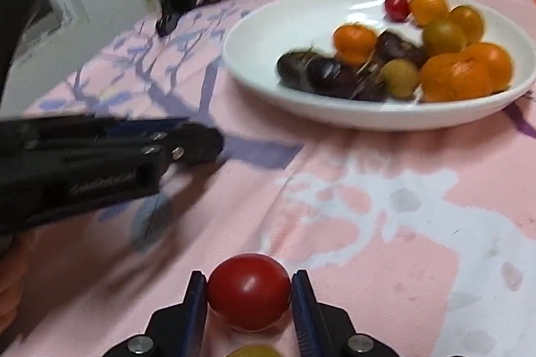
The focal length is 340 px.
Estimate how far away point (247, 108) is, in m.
0.24
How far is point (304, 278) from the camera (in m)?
0.12
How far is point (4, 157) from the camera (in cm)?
9.4
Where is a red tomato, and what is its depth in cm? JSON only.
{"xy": [249, 289], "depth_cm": 11.5}
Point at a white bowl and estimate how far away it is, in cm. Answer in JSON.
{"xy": [303, 19], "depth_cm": 30.6}
